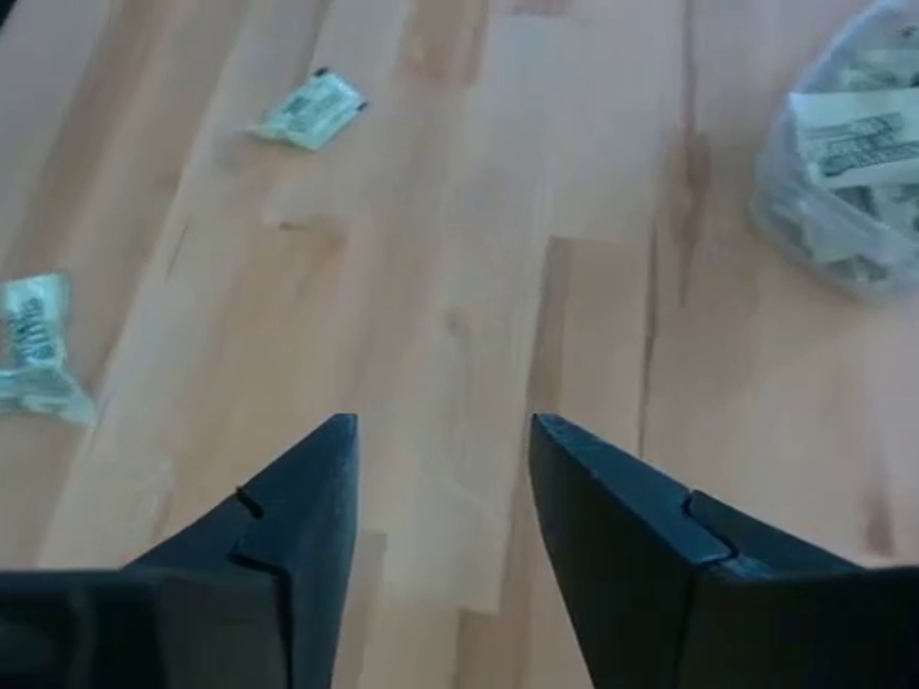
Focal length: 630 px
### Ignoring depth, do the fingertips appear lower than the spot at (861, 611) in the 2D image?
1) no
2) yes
1

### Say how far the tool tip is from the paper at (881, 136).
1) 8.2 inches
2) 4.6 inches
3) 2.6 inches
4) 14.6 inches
1

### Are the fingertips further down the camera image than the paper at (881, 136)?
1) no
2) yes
2

